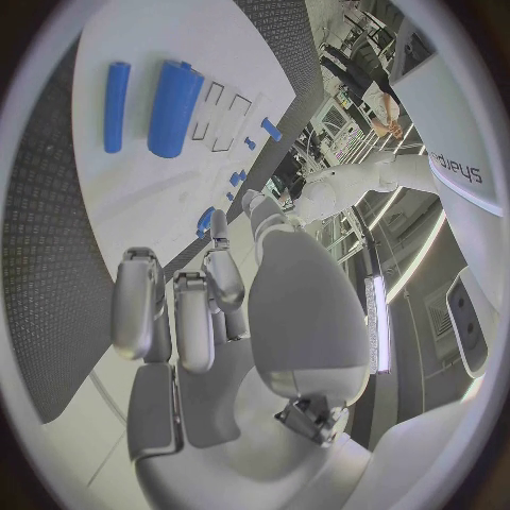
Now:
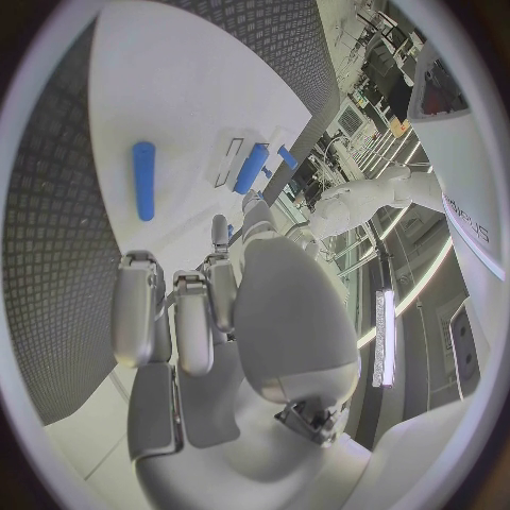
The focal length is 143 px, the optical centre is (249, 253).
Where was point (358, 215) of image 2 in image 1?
[344, 198]
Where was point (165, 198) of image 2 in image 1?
[136, 138]
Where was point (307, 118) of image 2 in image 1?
[291, 97]
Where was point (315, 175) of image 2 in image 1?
[299, 172]
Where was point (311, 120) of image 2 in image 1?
[295, 101]
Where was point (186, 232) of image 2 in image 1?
[161, 197]
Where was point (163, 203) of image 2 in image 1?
[133, 145]
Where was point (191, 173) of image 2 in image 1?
hidden
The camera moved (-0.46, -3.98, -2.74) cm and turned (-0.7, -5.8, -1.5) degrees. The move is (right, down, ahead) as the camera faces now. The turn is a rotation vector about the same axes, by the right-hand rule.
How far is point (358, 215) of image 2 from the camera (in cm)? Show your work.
Same point in image 1: (344, 198)
Lens distortion: too large to triangulate
Depth by eye ≈ 34.4 cm
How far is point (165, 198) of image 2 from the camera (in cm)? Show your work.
Same point in image 1: (136, 138)
Lens distortion: too large to triangulate
Depth by eye ≈ 12.0 cm
